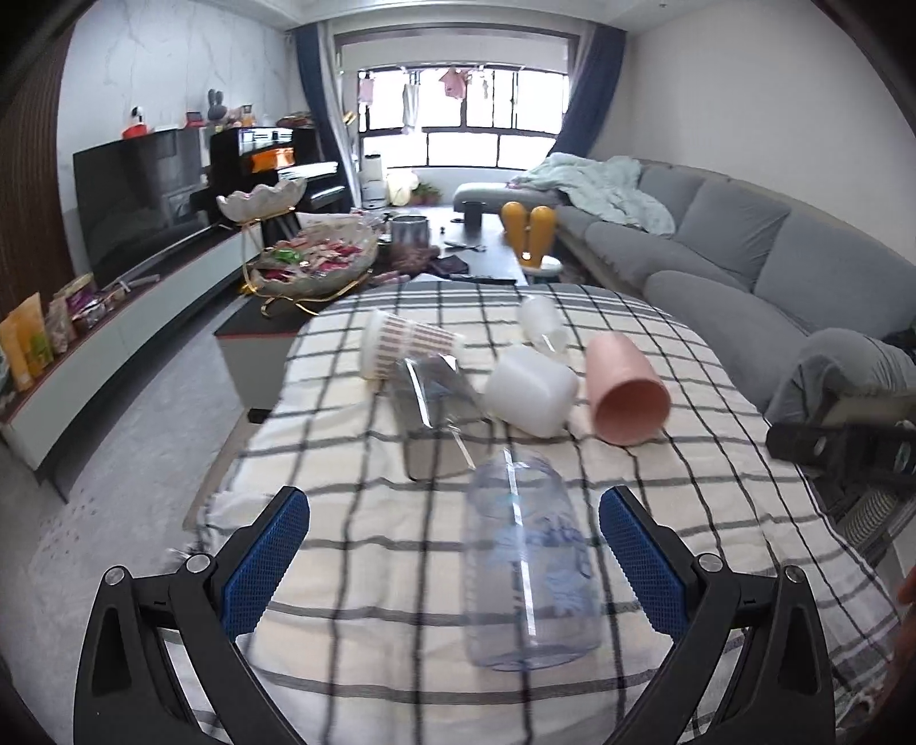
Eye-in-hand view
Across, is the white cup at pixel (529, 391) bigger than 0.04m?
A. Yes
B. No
A
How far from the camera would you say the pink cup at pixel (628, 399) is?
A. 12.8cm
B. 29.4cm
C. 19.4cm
B
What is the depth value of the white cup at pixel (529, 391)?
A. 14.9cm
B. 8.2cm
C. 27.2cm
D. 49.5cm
C
